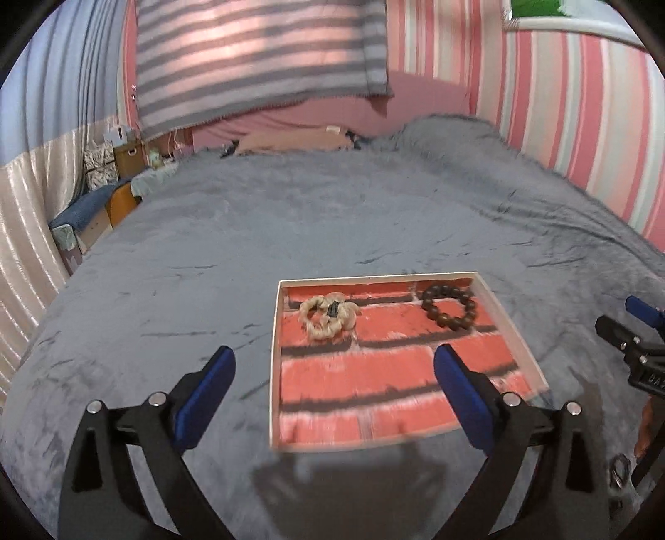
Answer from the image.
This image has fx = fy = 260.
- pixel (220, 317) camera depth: 35 cm
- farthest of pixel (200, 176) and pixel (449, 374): pixel (200, 176)
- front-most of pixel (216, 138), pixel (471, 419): pixel (471, 419)
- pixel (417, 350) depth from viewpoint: 32 cm
